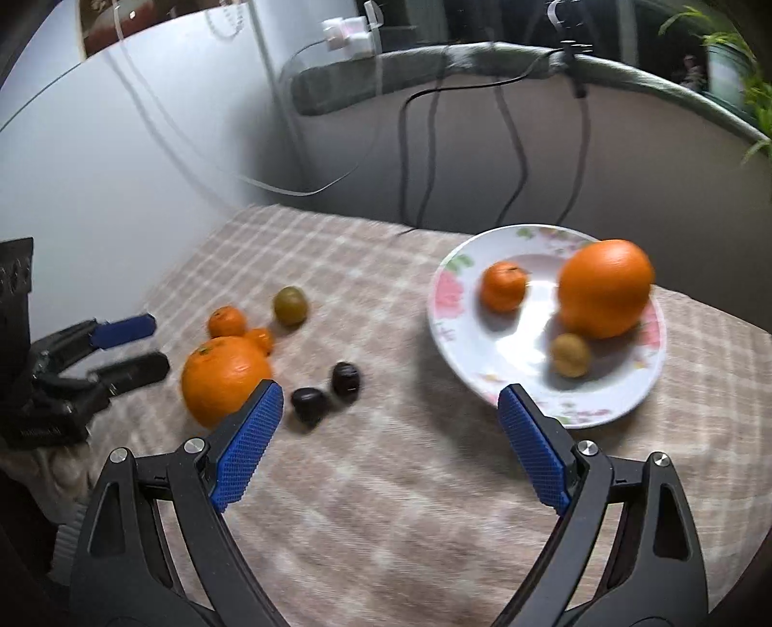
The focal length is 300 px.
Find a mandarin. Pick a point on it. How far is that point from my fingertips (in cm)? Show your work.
Where the fingertips would meet: pixel (391, 386), depth ~ 12.9 cm
Mandarin: pixel (503, 286), depth ~ 19.5 cm
Forward = object depth - fingertip depth = 19.5 - 12.9 = 6.6 cm
Right of the fingertips ~ 7.8 cm
Down from the fingertips ~ -4.9 cm
Distance = sqrt(forward**2 + right**2 + down**2) = sqrt(6.6**2 + 7.8**2 + (-4.9)**2) = 11.3 cm
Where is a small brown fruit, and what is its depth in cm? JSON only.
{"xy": [571, 356], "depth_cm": 15.4}
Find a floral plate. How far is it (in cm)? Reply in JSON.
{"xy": [512, 372], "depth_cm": 17.5}
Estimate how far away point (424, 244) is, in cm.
29.5
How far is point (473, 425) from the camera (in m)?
0.17
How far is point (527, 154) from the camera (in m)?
0.31
